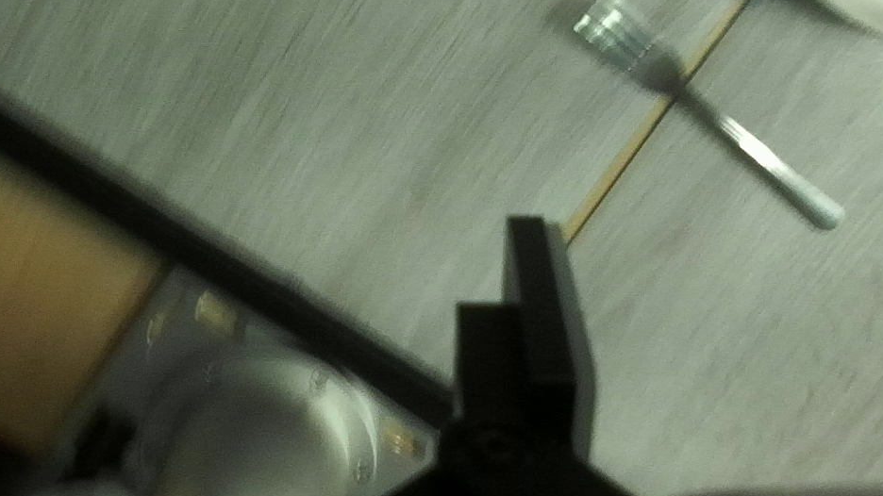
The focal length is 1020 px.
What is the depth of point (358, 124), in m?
0.512
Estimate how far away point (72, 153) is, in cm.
50.8
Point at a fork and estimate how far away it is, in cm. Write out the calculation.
Position in the image: (615, 29)
Edge pixels: (589, 6), (838, 222)
Size in pixels = sqrt((838 - 589)**2 + (222 - 6)**2) = 330 px
Actual size ~ 17.5 cm
Distance = focal length * actual size / size in pixels = 1020 * 17.5 / 330 = 54.1 cm
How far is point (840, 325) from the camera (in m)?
0.557
